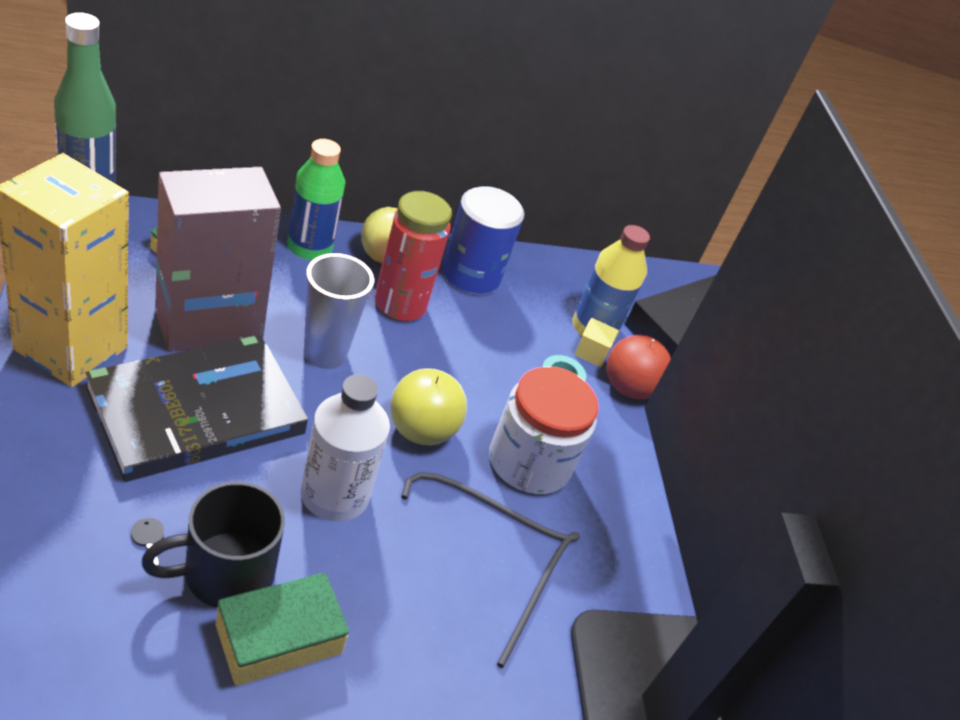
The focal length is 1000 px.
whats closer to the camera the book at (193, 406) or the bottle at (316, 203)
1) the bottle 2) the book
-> 2
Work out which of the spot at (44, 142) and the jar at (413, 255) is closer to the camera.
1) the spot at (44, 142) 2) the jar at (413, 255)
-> 2
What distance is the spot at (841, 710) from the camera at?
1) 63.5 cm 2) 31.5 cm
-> 1
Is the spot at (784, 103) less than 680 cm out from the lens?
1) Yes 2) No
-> 1
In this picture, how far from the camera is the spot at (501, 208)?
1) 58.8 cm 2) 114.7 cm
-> 2
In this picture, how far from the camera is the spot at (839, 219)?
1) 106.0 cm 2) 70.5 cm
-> 2
